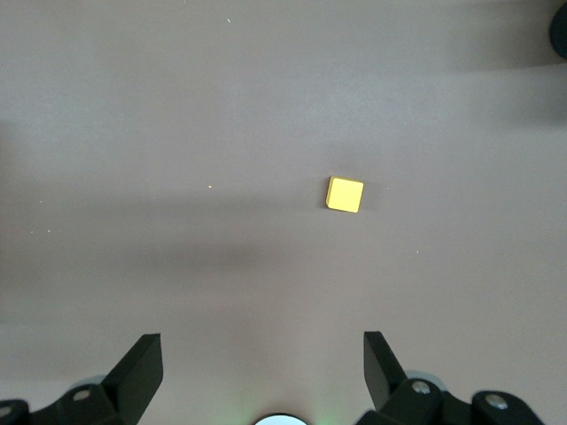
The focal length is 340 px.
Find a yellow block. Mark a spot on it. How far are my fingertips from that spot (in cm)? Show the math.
Where the fingertips would meet: at (263, 338), depth ≈ 16.4 cm
Yellow block: at (345, 194), depth ≈ 55.9 cm
Forward = object depth − fingertip depth = 55.9 − 16.4 = 39.5 cm
Right of the fingertips ≈ 10.7 cm
Down from the fingertips ≈ -9.2 cm
Distance = √(forward² + right² + down²) = √(39.5² + 10.7² + (-9.2)²) = 41.9 cm
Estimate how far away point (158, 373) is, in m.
0.148
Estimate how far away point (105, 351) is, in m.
0.674
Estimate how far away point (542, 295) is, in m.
0.627
